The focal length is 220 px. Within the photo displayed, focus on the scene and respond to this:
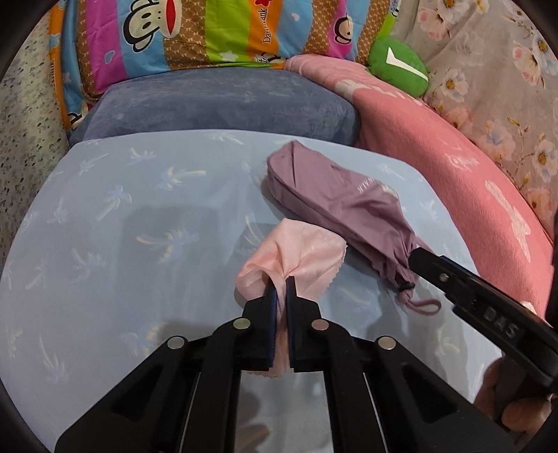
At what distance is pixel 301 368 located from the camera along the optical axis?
6.4cm

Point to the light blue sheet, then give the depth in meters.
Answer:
(139, 243), 0.154 meters

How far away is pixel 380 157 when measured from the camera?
0.330 metres

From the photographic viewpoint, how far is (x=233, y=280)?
15.5cm

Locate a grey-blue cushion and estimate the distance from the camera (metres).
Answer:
(223, 104), 0.374 metres

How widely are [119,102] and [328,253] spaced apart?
0.528 metres

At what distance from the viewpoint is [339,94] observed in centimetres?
55.5

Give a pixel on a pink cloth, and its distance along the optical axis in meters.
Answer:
[296,254], 0.127 meters

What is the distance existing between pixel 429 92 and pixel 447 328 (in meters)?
1.168

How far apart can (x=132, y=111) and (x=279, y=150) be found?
343 mm

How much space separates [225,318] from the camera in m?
0.136

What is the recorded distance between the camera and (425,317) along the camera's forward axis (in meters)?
0.163

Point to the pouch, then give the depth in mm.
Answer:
(341, 206), 182 mm

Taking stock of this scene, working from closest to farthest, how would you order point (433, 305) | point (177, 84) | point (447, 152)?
point (433, 305), point (447, 152), point (177, 84)

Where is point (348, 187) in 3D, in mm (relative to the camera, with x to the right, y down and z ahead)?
(62, -39, 198)

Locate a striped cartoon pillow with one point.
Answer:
(209, 31)

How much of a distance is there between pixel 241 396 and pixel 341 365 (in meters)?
0.095

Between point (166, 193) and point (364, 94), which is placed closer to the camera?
point (166, 193)

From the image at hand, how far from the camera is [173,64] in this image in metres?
0.473

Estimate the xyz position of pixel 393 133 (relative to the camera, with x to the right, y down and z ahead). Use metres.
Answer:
(0.272, -0.235, 0.446)

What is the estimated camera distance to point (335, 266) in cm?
14.0

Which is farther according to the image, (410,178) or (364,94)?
(364,94)
